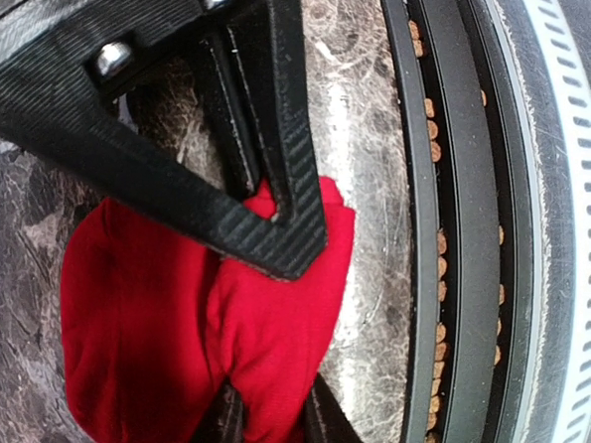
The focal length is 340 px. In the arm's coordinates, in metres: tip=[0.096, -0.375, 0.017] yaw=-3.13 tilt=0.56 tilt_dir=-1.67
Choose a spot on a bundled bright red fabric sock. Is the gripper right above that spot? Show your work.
Bundled bright red fabric sock: at (161, 323)
Where the gripper would land: (272, 383)
Gap right in the picture ~ -0.032 m
Gap up in the picture ~ 0.018 m
Picture right, in the arm's axes = (cos(yaw), sin(yaw)) = (cos(-3.13), sin(-3.13)) = (-1.000, -0.012)
Picture up, in the arm's axes = (-sin(yaw), cos(yaw)) = (0.012, -1.000)
Move = gap right * picture right + gap up * picture up = -0.032 * (-1.000, -0.012) + 0.018 * (0.012, -1.000) = (0.032, -0.018) m
Goal = tip + move = (0.096, -0.375) + (0.032, -0.018) = (0.128, -0.393) m
Distance to move = sqrt(0.032**2 + (-0.018)**2) = 0.037 m
Lined up (within 0.02 m)? 0.037 >= 0.02, so no
